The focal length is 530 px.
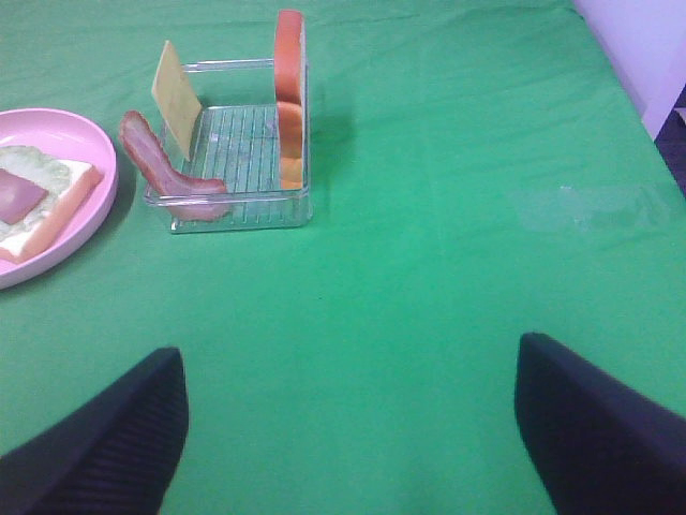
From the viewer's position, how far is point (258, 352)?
38.6 cm

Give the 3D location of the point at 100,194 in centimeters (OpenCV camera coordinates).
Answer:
(-21.8, -4.0, 48.5)

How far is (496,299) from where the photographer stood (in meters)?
0.407

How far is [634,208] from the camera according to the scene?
18.14 inches

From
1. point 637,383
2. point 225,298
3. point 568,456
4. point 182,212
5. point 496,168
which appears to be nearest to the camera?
point 568,456

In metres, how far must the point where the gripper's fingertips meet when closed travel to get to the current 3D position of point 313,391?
0.257

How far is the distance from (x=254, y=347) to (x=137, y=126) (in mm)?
197

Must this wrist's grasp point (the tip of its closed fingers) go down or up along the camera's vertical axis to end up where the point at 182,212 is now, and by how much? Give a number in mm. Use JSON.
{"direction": "up", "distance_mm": 53}

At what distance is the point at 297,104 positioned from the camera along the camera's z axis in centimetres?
41.3

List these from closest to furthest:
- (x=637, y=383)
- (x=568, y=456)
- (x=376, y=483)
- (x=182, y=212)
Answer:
(x=568, y=456), (x=376, y=483), (x=637, y=383), (x=182, y=212)

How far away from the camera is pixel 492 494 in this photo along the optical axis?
321 mm

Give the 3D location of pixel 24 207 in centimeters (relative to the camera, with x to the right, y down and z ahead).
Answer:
(-26.2, -2.6, 44.5)

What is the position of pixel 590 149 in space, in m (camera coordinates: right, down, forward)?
(0.233, -0.084, 0.510)

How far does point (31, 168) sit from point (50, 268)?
4.01 inches

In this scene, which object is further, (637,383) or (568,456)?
(637,383)

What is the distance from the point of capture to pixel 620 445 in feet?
0.265

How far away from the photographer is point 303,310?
0.406m

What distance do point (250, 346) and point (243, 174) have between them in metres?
0.181

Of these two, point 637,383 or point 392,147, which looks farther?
point 392,147

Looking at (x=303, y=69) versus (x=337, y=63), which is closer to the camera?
(x=303, y=69)

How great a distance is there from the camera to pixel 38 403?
0.367 meters

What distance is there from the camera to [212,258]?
442 mm

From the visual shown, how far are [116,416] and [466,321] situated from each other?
33.5cm

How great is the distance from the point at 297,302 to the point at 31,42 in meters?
0.505

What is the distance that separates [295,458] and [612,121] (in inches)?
17.18

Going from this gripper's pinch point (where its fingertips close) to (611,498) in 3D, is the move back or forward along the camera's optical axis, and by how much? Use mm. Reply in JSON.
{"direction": "back", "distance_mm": 37}

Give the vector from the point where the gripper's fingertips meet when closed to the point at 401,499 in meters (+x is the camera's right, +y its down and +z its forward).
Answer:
(0.034, 0.124, 0.201)
